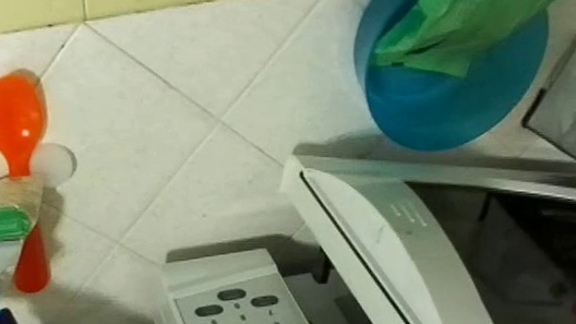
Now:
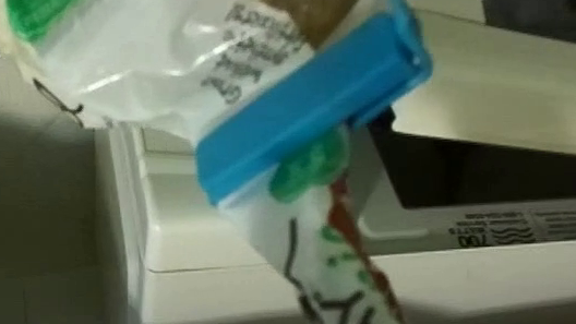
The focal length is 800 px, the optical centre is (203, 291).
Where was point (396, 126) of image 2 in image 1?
out of view
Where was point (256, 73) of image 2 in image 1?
out of view
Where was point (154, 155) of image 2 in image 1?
out of view
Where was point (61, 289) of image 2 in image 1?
out of view
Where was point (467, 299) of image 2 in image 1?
out of view
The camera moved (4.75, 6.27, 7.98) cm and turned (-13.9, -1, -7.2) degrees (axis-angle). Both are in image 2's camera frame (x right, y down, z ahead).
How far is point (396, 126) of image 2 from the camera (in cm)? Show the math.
Same point in image 1: out of view, so can't triangulate
Depth by eye ≈ 28.4 cm
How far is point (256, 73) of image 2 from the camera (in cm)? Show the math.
Same point in image 1: out of view, so can't triangulate
Depth by eye ≈ 13.7 cm
